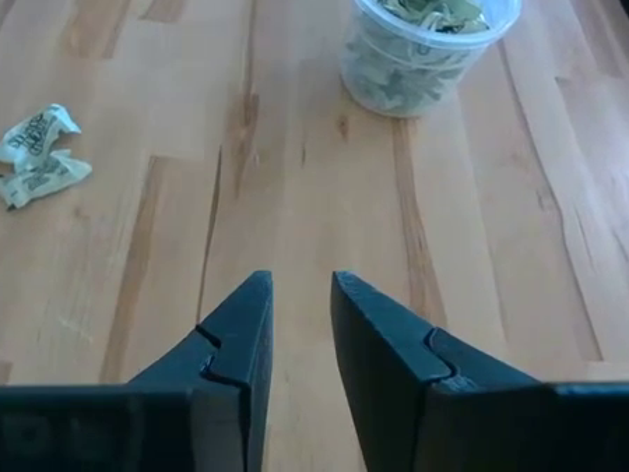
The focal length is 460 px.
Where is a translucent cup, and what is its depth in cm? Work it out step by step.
Position in the image: (406, 62)
Opposite edges: (345, 43), (494, 43)
Apparent span = 494 - 345 = 149 px
True span ≈ 9.1 cm
Depth = focal length × true span / apparent span = 460 × 9.1 / 149 = 28.1 cm
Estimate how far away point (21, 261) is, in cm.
24.9
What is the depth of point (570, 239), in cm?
29.3
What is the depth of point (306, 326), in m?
0.248
